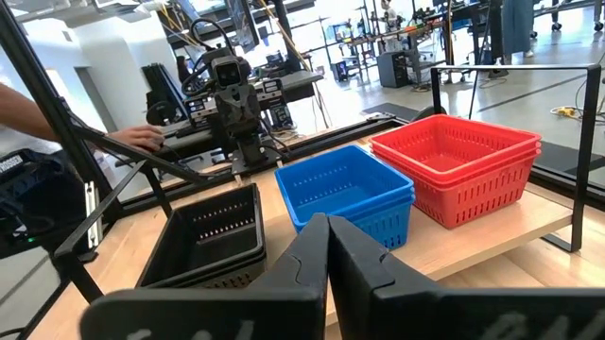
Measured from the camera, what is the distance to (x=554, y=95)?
3.310m

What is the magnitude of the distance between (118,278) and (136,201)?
0.324 m

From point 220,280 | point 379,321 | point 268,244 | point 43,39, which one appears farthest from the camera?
point 43,39

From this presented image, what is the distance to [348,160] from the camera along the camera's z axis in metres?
0.412

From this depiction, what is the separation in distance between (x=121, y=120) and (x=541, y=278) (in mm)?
5615

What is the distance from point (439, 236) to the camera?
1.018ft

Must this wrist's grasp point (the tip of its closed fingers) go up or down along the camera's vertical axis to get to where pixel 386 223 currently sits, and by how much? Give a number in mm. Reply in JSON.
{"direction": "down", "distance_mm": 28}

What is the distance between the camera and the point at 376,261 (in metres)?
0.070

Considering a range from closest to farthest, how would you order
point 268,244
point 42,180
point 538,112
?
point 268,244
point 42,180
point 538,112

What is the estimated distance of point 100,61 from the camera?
4.574m

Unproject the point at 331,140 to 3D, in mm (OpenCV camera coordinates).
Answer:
(84, -90, 813)

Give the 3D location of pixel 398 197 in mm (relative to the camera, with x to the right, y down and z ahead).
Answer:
(89, 21, 276)

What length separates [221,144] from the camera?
108.4 cm

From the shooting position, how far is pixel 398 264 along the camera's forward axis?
68 mm

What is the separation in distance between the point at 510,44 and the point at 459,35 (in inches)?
30.34

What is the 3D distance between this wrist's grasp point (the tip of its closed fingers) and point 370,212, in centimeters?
17.5

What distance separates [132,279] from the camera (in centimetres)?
48.0

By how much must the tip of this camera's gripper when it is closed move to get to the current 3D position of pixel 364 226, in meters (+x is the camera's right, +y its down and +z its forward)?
(0.049, 0.029, 0.173)

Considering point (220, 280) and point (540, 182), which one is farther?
point (540, 182)

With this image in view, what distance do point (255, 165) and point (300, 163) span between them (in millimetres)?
369

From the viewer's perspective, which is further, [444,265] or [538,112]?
[538,112]

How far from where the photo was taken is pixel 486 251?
28.0cm

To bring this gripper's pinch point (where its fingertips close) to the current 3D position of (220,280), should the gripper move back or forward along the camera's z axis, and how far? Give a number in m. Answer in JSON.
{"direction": "forward", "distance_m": 0.149}

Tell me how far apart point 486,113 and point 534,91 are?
850mm

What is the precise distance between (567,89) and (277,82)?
418.6 cm

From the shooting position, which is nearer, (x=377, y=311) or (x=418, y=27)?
(x=377, y=311)

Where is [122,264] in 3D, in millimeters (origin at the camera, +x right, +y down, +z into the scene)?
(-310, 159, 532)
